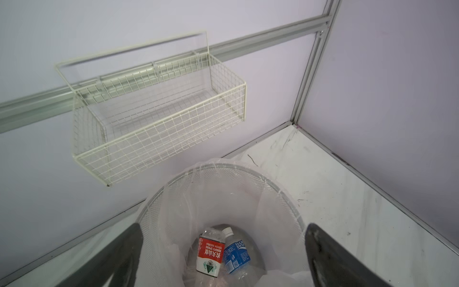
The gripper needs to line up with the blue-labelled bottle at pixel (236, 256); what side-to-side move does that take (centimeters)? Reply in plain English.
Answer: That's 3.0 cm to the right.
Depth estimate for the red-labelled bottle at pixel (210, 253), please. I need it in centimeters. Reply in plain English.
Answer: Estimated at 38.8 cm.
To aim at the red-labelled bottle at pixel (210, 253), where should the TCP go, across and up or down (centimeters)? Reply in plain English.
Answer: Correction is 3.4 cm to the left and 31.3 cm down.
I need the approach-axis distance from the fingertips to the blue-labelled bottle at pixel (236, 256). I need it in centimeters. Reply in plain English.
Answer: Roughly 17.3 cm ahead of the tips.
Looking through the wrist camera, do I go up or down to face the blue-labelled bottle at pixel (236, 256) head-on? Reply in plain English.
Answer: Go down.
